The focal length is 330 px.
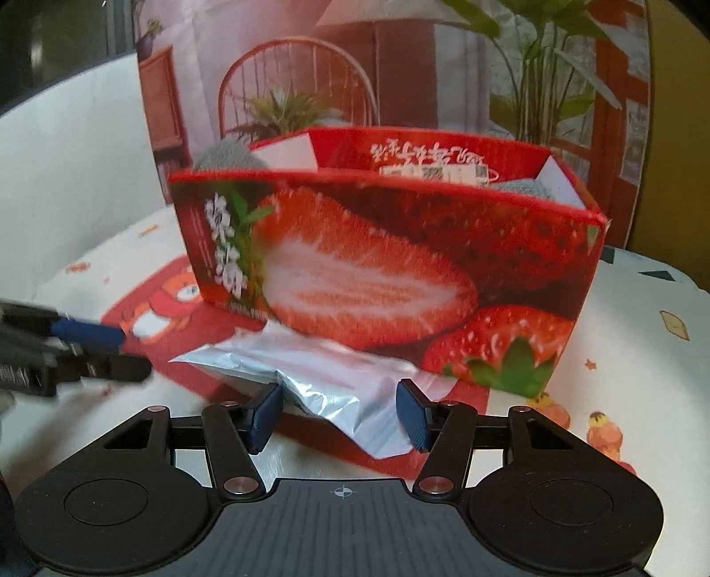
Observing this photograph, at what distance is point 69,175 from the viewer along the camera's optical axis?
810mm

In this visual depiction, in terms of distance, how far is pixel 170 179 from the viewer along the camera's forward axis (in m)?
0.230

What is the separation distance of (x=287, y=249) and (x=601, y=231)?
18.3 cm

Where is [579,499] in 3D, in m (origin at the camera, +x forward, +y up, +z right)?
(0.043, -0.036, 0.046)

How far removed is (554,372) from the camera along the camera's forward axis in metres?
0.203

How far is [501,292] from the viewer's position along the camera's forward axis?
158 mm

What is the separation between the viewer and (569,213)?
4.62 inches

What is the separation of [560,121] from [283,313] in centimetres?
52.7

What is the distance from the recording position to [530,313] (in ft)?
0.512

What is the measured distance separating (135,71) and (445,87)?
1056 mm

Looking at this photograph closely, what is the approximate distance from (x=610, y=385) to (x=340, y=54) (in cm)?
64.2

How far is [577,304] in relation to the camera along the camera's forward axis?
139 mm

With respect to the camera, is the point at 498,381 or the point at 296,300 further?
the point at 296,300

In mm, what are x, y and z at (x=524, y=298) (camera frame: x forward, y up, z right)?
(153, 6, 96)

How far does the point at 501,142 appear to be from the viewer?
28.6 centimetres

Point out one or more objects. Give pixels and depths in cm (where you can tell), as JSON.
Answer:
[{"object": "crumpled silver foil pouch", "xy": [311, 373]}, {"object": "red strawberry-printed box", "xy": [510, 240], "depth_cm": 14.0}, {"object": "tablecloth", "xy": [644, 355]}]

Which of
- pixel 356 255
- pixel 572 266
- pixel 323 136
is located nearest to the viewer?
pixel 572 266

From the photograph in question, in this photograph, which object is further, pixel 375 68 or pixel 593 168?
pixel 375 68
